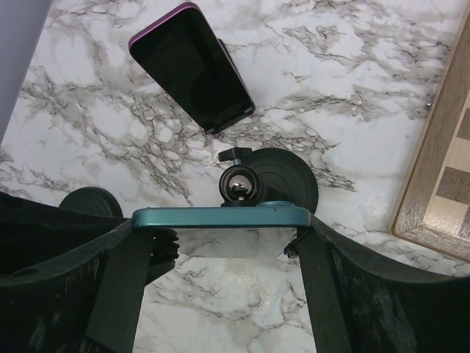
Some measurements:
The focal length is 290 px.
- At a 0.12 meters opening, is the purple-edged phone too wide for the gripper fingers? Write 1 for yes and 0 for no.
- 0
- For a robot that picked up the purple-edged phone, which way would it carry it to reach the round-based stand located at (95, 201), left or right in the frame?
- left
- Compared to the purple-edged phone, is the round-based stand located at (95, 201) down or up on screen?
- down
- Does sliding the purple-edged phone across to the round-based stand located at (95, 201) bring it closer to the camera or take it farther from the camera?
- farther
